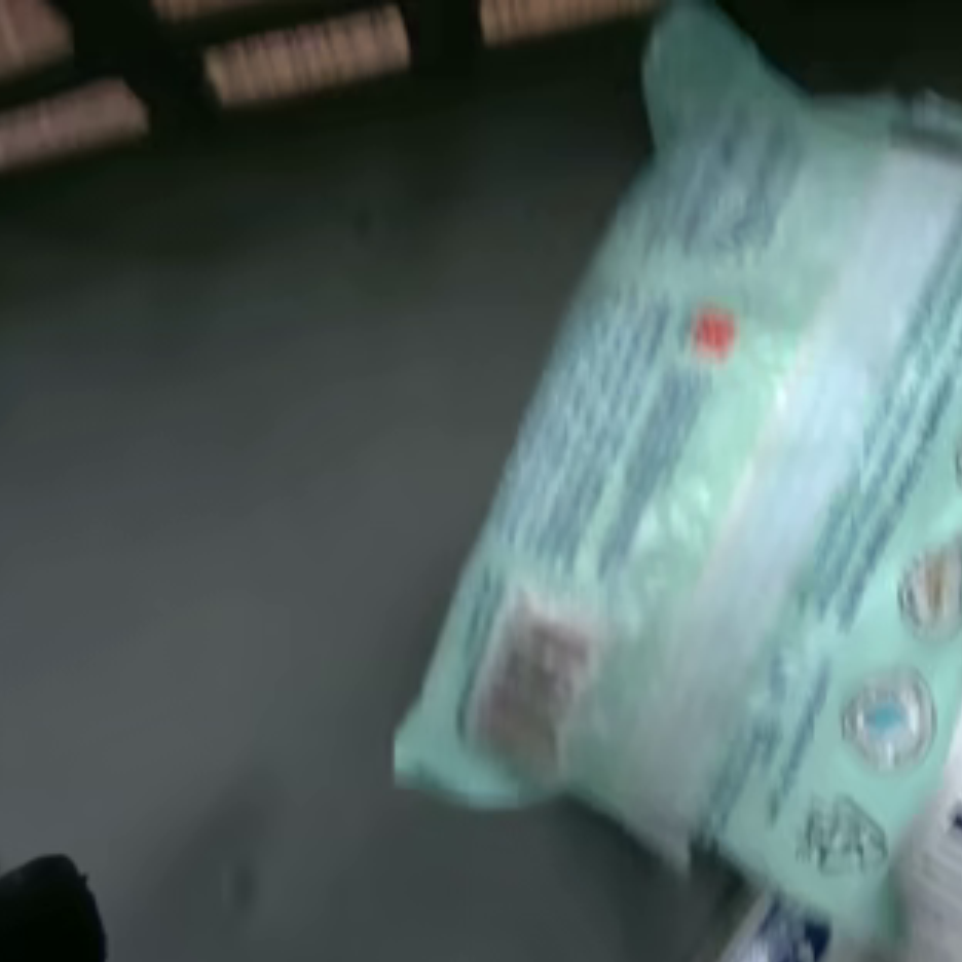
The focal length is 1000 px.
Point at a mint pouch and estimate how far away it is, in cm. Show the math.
Position in the image: (886, 263)
Edges: (666, 851), (939, 104)
Size in pixels = sqrt((939 - 666)^2 + (851 - 104)^2) = 795 px
Physical size ≈ 11.3 cm
Distance = focal length * physical size / size in pixels = 1000 * 11.3 / 795 = 14.2 cm
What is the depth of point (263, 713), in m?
0.163
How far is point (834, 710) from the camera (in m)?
0.135
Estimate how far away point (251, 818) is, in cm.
16.5
